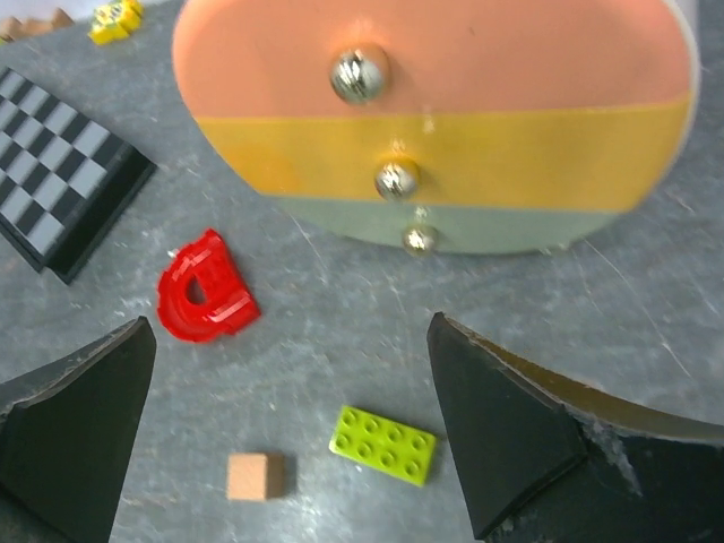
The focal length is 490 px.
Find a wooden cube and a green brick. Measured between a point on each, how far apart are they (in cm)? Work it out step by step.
Wooden cube: pixel (256, 468), depth ≈ 33.3 cm
Green brick: pixel (372, 440), depth ≈ 32.1 cm
Gap in the image plane ≈ 8.1 cm
Depth gap = 33.3 − 32.1 = 1.2 cm
Total distance = √(gap in the image plane² + depth gap²) = √(8.1² + 1.2²) = 8.2 cm
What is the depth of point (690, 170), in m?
0.320
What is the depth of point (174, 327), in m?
0.420
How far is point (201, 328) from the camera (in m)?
0.408
